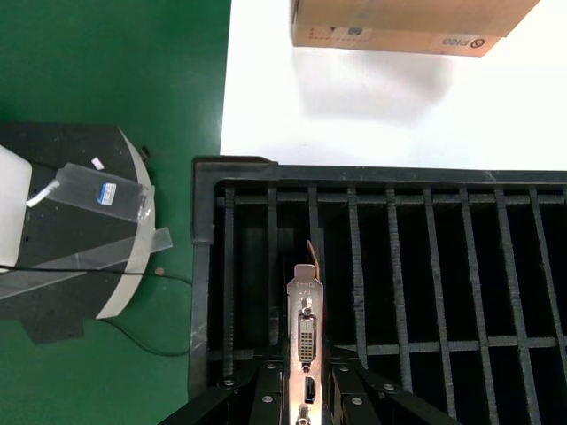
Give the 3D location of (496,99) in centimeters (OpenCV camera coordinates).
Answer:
(33.2, -18.1, 54.1)

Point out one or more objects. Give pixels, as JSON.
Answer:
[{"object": "silver-bracketed graphics card", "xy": [306, 332]}]

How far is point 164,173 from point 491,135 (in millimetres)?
959

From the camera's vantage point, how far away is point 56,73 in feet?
3.929

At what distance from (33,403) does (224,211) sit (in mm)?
1118

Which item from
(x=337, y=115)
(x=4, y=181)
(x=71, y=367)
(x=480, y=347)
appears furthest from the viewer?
(x=71, y=367)

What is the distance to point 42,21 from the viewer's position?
48.46 inches

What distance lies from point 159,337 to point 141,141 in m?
0.650

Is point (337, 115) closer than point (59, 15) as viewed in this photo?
Yes

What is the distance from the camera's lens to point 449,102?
53.2cm

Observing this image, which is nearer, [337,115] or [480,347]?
[480,347]

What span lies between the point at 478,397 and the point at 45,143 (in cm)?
110.0

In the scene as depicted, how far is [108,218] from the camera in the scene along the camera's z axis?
2.963 ft

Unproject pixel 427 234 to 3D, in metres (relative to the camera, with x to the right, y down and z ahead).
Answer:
(0.142, 0.019, 0.347)

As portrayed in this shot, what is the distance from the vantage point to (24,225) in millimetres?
876

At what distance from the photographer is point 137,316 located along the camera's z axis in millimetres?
1085

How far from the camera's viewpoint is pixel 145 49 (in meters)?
1.253

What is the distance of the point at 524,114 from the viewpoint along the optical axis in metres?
0.540
